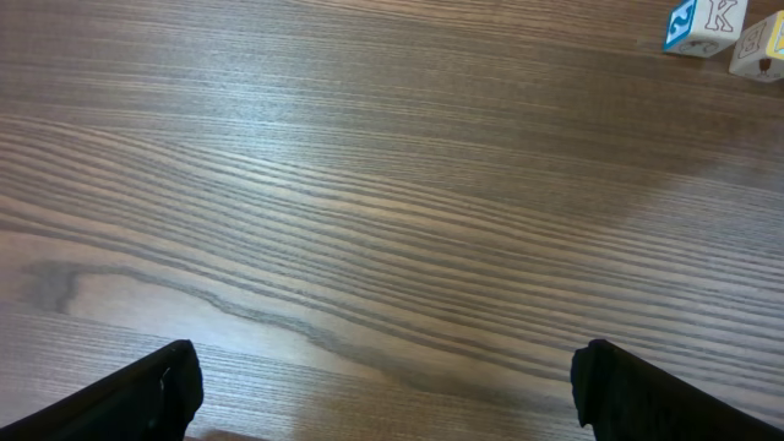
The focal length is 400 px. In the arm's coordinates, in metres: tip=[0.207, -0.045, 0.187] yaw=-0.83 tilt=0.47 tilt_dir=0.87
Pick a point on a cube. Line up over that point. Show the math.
Cube: at (706, 20)
Going straight down, the gripper lands at: (409, 270)
Offset right in the picture ~ 0.188 m
Offset up in the picture ~ 0.164 m
Picture right, in the arm's axes = (cos(yaw), sin(yaw)) = (cos(-0.83), sin(-0.83)) = (0.675, -0.738)
Picture up, in the arm's axes = (-sin(yaw), cos(yaw)) = (0.738, 0.675)
Move = offset right * picture right + offset up * picture up = 0.188 * (0.675, -0.738) + 0.164 * (0.738, 0.675) = (0.248, -0.028) m
Goal = tip + move = (0.207, -0.045) + (0.248, -0.028) = (0.455, -0.073) m
Length of the move = sqrt(0.248**2 + (-0.028)**2) = 0.250 m
Lined up already (within 0.02 m)? 0.250 >= 0.02, so no
